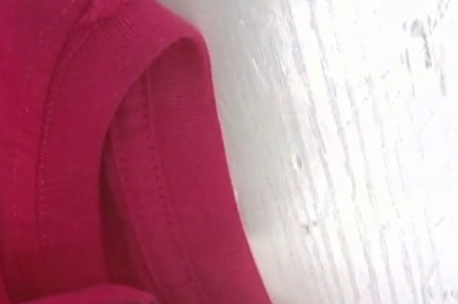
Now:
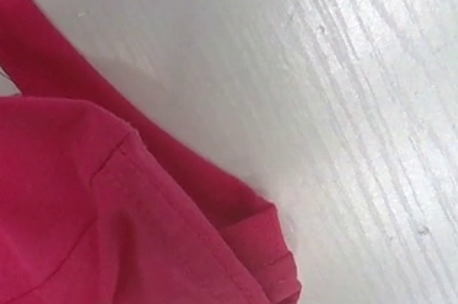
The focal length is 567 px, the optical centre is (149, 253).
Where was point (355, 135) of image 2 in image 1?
out of view
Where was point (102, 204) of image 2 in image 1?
out of view
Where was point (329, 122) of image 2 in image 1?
out of view
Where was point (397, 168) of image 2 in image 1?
out of view
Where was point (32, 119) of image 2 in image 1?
out of view
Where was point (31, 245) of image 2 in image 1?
out of view
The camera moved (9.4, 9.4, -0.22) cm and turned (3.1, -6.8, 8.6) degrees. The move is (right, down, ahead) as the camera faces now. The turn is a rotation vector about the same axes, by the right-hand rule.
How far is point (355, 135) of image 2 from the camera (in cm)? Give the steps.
Match in image 1: out of view, so can't triangulate
Depth ≈ 16.8 cm
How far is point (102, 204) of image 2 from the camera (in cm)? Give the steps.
Match in image 1: out of view, so can't triangulate
Depth ≈ 16.6 cm
